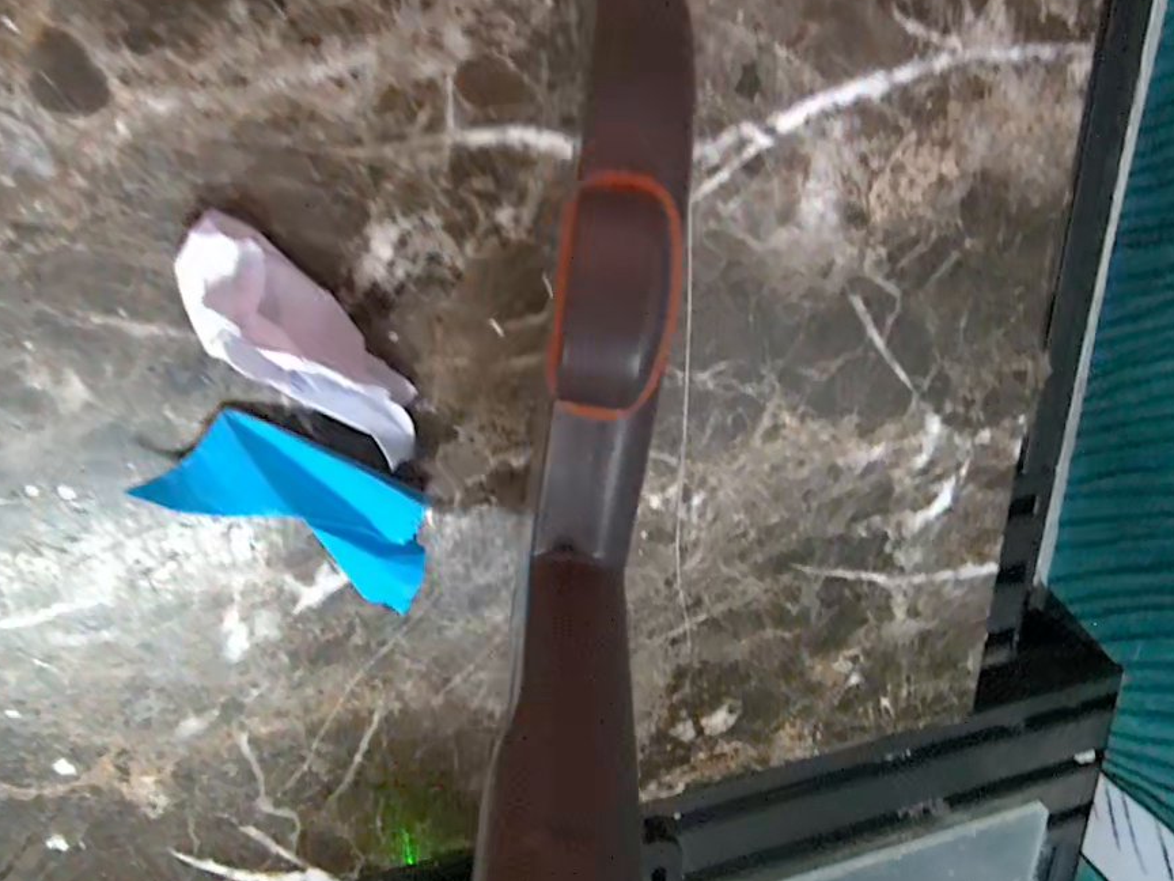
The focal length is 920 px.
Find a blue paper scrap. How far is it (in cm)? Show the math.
Pixel: (247, 471)
Edges: (189, 453), (424, 558)
Span in the image = sqrt((424 - 189)**2 + (558 - 453)**2) = 257 px
Physical span ~ 7.1 cm
Distance from the camera = focal length * physical span / span in the image = 920 * 7.1 / 257 = 25.4 cm
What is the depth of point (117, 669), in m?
0.264
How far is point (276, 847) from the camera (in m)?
0.320
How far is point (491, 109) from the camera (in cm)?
23.5
